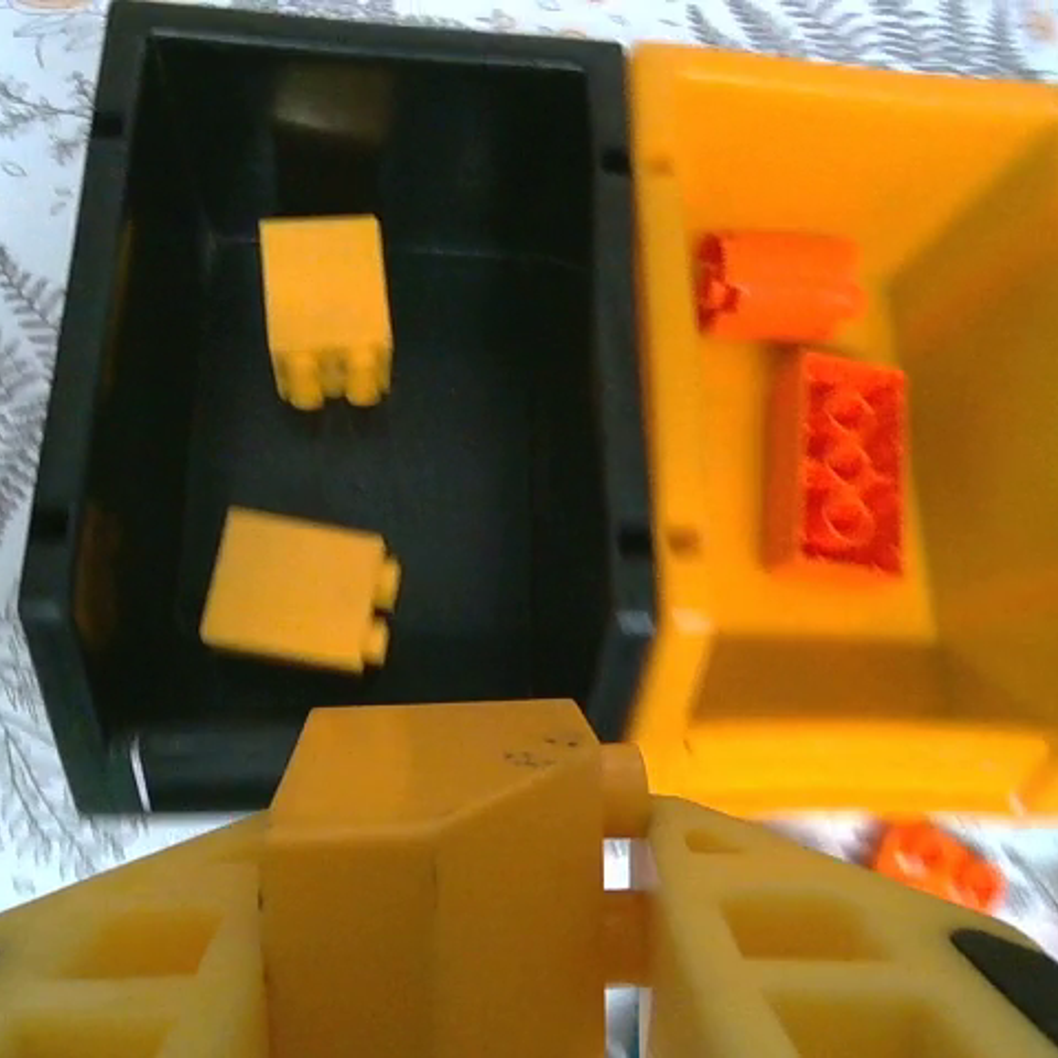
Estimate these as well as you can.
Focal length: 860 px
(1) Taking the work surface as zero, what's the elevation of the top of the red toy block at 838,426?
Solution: approximately 0.026 m
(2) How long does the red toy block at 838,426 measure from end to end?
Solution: approximately 0.060 m
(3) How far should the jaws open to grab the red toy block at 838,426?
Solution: approximately 0.035 m
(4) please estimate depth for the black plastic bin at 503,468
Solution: approximately 0.252 m
